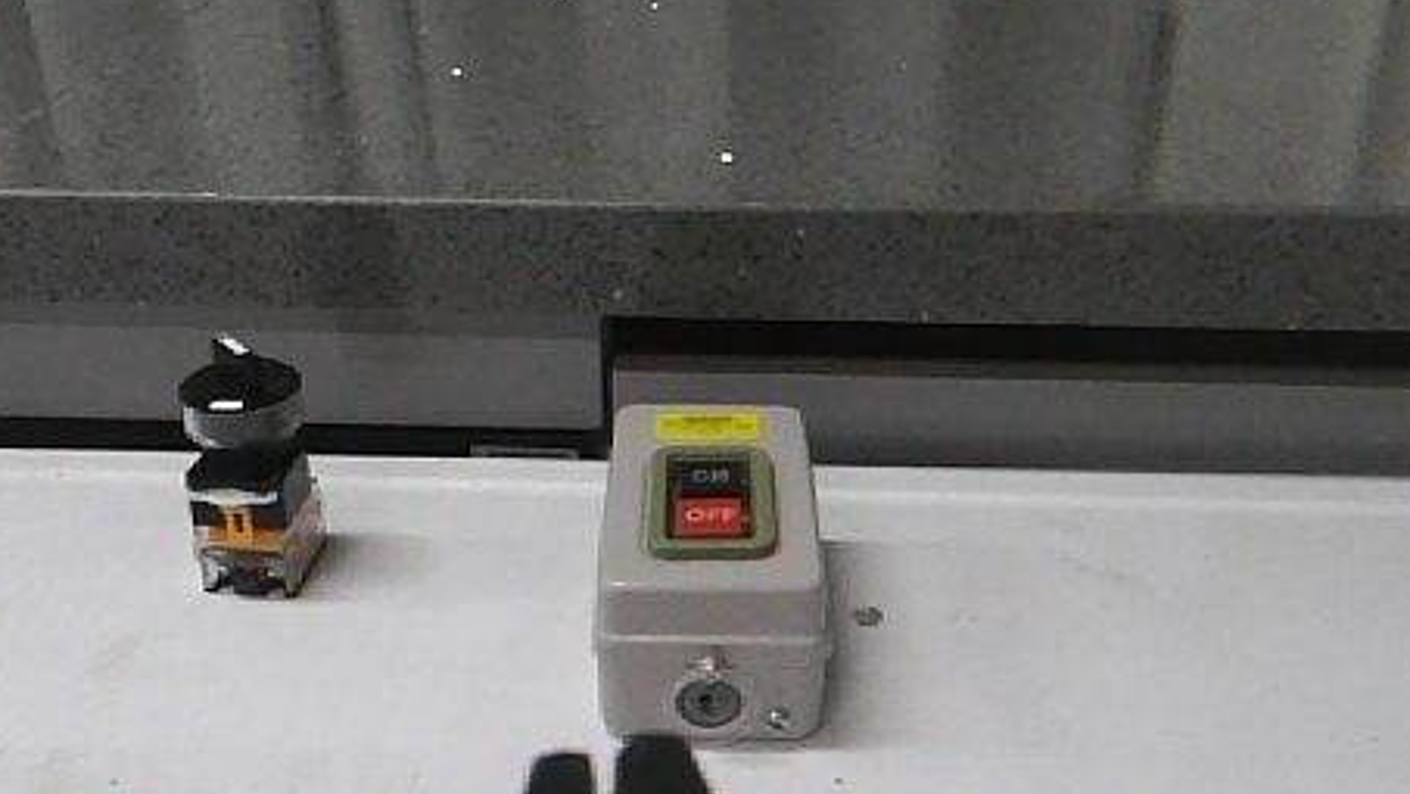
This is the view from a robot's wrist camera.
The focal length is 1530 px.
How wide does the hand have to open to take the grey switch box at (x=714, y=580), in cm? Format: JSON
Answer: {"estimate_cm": 5.6}
